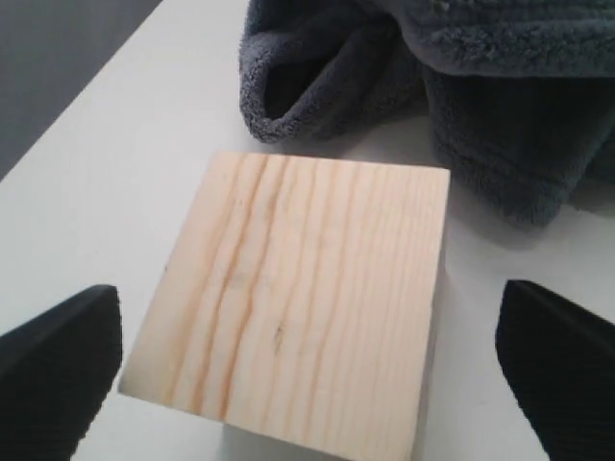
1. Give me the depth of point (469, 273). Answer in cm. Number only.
20.5
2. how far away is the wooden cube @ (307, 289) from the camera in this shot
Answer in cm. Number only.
12.8
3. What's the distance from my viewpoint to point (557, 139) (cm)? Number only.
18.9
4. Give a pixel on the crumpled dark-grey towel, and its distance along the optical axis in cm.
(451, 87), 19.7 cm
